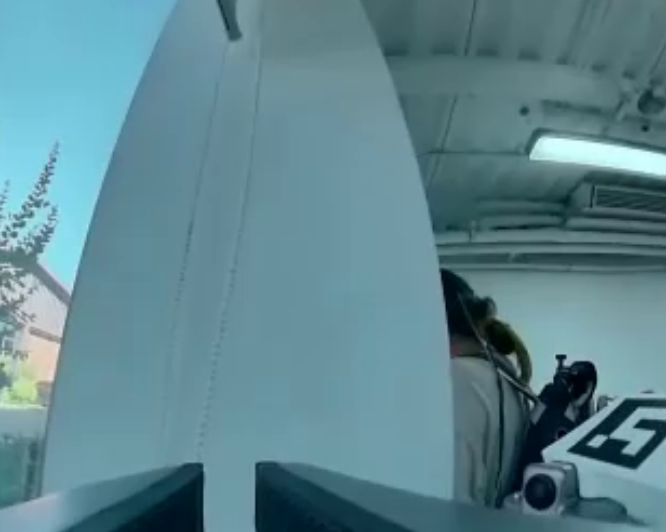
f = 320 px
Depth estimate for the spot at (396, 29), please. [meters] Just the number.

1.481

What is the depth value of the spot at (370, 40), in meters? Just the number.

0.454

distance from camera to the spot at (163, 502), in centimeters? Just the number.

5.9

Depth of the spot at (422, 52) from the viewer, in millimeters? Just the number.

1600

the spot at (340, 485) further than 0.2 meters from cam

No.

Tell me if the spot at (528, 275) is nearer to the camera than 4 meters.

Yes.

